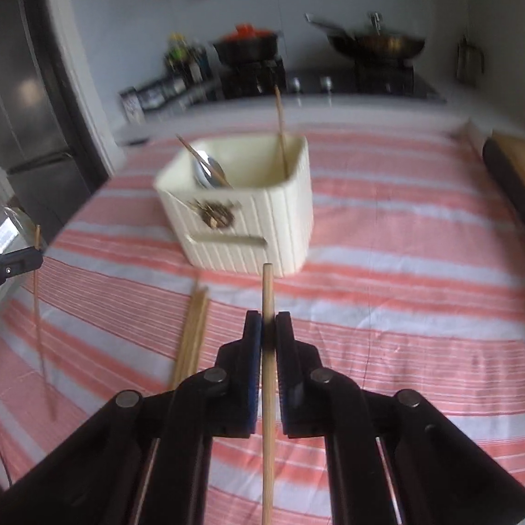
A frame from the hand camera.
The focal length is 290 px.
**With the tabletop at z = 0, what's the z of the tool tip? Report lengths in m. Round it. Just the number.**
0.15

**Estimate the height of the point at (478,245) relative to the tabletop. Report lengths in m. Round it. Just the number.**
0.00

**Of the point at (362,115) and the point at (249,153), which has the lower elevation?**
point at (362,115)

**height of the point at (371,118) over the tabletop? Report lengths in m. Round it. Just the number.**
0.02

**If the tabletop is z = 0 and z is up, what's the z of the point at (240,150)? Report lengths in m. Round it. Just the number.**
0.10

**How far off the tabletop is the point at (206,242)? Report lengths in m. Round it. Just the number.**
0.05

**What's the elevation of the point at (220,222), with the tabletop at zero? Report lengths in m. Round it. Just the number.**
0.08

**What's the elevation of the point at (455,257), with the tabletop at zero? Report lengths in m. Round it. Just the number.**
0.00

